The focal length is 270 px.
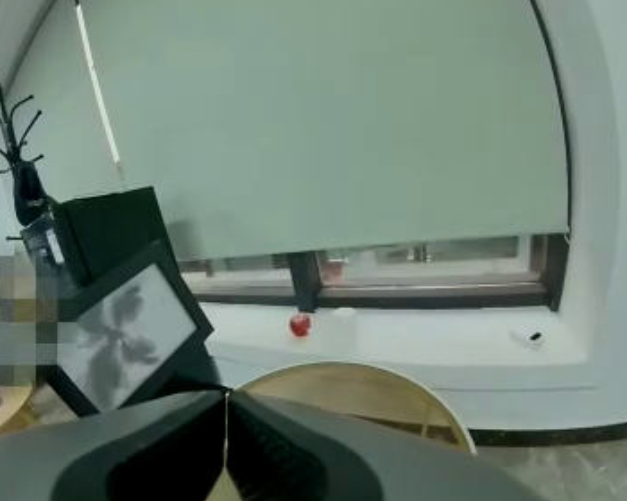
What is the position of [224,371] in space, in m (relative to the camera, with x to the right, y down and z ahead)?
(-0.369, 0.536, 1.080)

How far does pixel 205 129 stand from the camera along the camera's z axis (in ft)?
3.02

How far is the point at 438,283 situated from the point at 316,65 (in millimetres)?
864

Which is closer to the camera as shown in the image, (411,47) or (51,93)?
(411,47)

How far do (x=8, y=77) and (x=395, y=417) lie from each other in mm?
3441

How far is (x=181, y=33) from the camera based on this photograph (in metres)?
0.80

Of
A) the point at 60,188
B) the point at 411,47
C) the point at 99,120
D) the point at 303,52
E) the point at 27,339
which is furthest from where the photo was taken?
the point at 60,188

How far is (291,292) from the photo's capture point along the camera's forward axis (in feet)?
3.91

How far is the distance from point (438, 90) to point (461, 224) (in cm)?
37.0

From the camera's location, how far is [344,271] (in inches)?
47.85

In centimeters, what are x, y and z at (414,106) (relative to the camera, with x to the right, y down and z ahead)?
(29.2, -39.1, 72.4)

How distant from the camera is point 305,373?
729 millimetres

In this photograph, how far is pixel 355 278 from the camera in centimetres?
121.0

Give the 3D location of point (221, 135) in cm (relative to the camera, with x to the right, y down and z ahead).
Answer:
(-31.7, -42.8, 91.1)

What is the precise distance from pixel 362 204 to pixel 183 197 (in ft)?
2.38

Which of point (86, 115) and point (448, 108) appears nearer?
point (448, 108)

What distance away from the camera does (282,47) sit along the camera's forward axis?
0.75 m

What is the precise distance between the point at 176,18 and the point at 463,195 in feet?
3.85

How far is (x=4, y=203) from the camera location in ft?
4.96

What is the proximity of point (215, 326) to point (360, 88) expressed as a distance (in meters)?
1.04

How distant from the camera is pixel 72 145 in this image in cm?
117.8

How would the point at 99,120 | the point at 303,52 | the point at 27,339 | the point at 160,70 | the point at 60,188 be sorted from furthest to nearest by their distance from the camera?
the point at 60,188
the point at 99,120
the point at 160,70
the point at 303,52
the point at 27,339

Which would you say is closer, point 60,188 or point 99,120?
point 99,120
